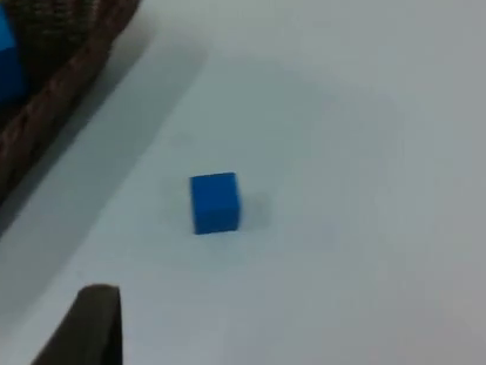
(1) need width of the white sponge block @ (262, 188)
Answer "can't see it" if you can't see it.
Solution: can't see it
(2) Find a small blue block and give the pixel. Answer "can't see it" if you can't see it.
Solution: (215, 201)
